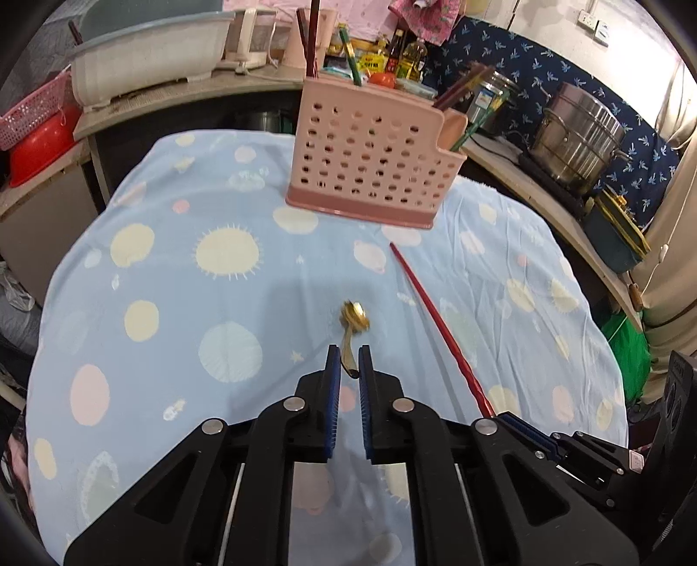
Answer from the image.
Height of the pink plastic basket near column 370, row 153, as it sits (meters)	0.138
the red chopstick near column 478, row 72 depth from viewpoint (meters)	0.180
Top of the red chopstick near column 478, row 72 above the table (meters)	0.203
